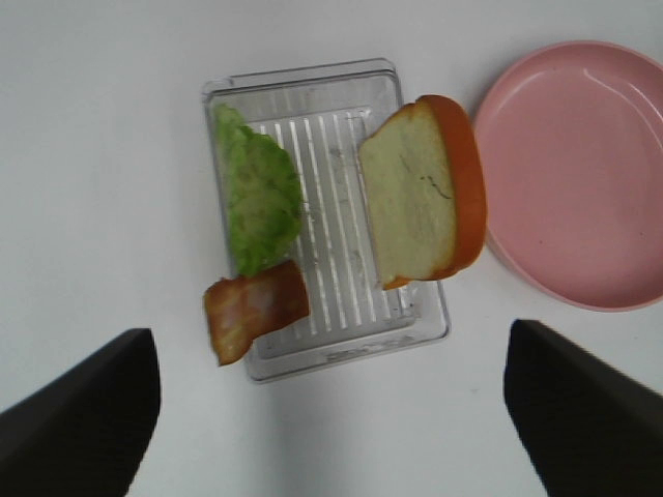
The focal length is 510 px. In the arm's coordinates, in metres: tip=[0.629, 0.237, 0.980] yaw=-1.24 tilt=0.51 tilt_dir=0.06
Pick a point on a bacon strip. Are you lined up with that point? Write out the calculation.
Bacon strip: pixel (231, 297)
Where the gripper would land: (270, 312)
Error right in the image: about -0.026 m
Error up in the image: about 0.011 m
Image right, in the arm's axes = (cos(yaw), sin(yaw)) = (cos(-1.24), sin(-1.24)) = (0.325, -0.946)
Image up, in the arm's axes = (-sin(yaw), cos(yaw)) = (0.946, 0.325)
Move = error right * image right + error up * image up = -0.026 * (0.325, -0.946) + 0.011 * (0.946, 0.325) = (0.002, 0.028) m
Goal = tip + move = (0.629, 0.237) + (0.002, 0.028) = (0.631, 0.265) m
Distance to move = sqrt(0.002^2 + 0.028^2) = 0.028 m
Lined up (within 0.02 m)? 0.028 >= 0.02, so no
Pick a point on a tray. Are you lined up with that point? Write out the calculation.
Tray: pixel (321, 109)
Where the gripper would land: (270, 312)
Error right in the image: about 0.036 m
Error up in the image: about 0.154 m
Image right, in the arm's axes = (cos(yaw), sin(yaw)) = (cos(-1.24), sin(-1.24)) = (0.325, -0.946)
Image up, in the arm's axes = (-sin(yaw), cos(yaw)) = (0.946, 0.325)
Move = error right * image right + error up * image up = 0.036 * (0.325, -0.946) + 0.154 * (0.946, 0.325) = (0.157, 0.016) m
Goal = tip + move = (0.629, 0.237) + (0.157, 0.016) = (0.786, 0.253) m
Distance to move = sqrt(0.157^2 + 0.016^2) = 0.158 m
Lined up (within 0.02 m)? 0.158 >= 0.02, so no
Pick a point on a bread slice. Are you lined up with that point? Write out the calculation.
Bread slice: pixel (420, 161)
Where the gripper would land: (270, 312)
Error right in the image: about 0.074 m
Error up in the image: about 0.088 m
Image right, in the arm's axes = (cos(yaw), sin(yaw)) = (cos(-1.24), sin(-1.24)) = (0.325, -0.946)
Image up, in the arm's axes = (-sin(yaw), cos(yaw)) = (0.946, 0.325)
Move = error right * image right + error up * image up = 0.074 * (0.325, -0.946) + 0.088 * (0.946, 0.325) = (0.107, -0.041) m
Goal = tip + move = (0.629, 0.237) + (0.107, -0.041) = (0.736, 0.196) m
Distance to move = sqrt(0.107^2 + (-0.041)^2) = 0.115 m
Lined up (within 0.02 m)? 0.115 >= 0.02, so no
